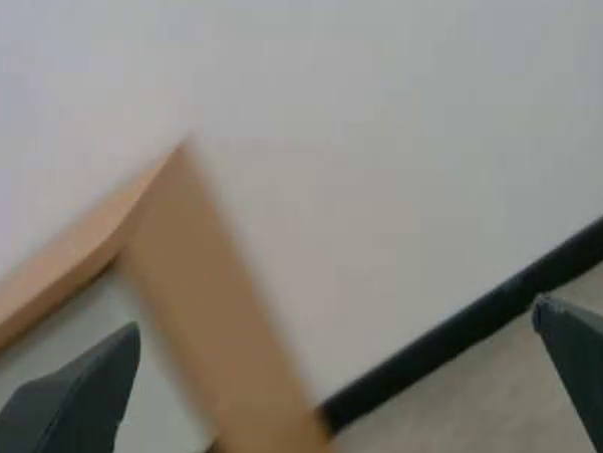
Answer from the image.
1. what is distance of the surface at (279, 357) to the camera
roughly 0.735 metres
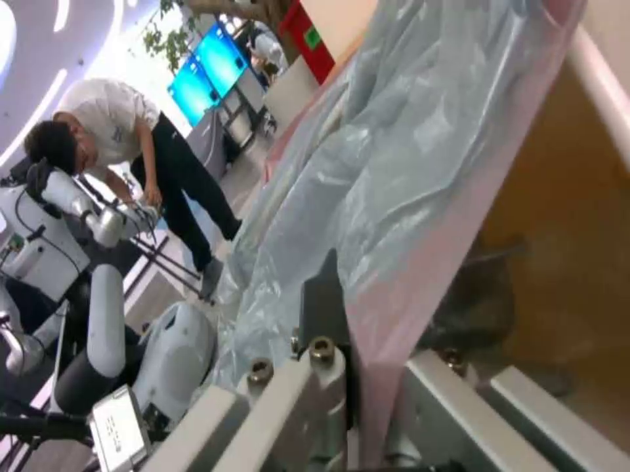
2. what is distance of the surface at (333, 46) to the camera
roughly 0.760 metres
